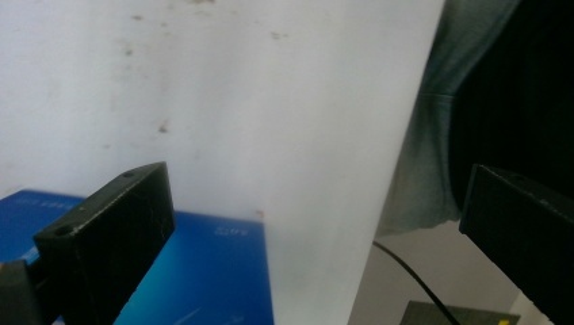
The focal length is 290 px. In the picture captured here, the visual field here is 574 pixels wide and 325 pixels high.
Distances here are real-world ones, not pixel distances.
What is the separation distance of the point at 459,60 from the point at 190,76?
0.37 metres

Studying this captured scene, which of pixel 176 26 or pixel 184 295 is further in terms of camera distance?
pixel 176 26

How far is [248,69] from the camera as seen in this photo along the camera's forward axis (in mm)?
287

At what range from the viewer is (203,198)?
1.039 ft

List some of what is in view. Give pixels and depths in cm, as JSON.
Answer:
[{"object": "carton", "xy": [217, 270], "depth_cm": 24.2}]

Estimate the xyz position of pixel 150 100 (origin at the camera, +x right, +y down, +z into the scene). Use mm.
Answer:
(-131, -59, 283)

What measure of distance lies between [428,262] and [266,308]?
107.3cm

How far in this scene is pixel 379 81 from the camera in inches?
12.12

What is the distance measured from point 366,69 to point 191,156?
201 mm

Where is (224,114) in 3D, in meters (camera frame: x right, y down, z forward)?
(-0.062, -0.048, 0.296)

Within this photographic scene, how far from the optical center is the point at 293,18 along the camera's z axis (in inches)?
11.01

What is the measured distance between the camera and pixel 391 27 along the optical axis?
0.964 feet

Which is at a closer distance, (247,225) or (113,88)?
(113,88)

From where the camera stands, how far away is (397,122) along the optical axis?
323 millimetres

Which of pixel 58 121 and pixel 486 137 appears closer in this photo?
pixel 58 121

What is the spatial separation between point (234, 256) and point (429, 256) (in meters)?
1.04

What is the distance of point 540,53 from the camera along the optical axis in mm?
339

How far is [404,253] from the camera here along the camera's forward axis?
1.07 meters
